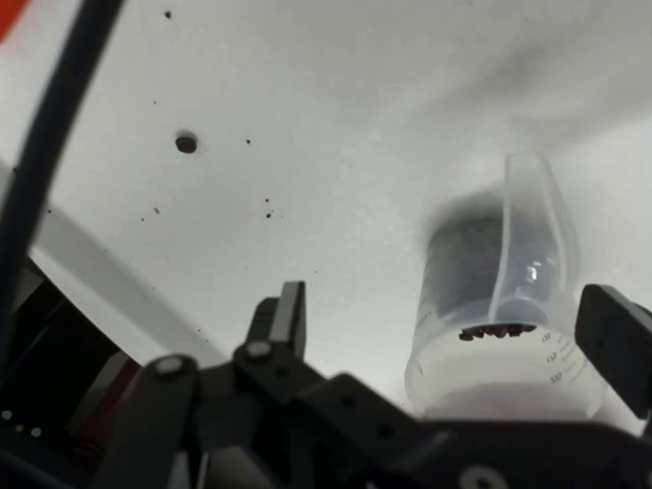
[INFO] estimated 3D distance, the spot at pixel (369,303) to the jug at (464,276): 0.10 metres
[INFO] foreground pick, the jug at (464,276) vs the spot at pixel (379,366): the jug at (464,276)
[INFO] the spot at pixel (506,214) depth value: 0.25 metres
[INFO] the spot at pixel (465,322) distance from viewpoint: 0.20 metres
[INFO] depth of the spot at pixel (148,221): 0.31 metres
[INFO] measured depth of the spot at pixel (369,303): 0.32 metres
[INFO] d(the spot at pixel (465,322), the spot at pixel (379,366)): 0.17 metres
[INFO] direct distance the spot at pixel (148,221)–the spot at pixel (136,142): 0.05 metres
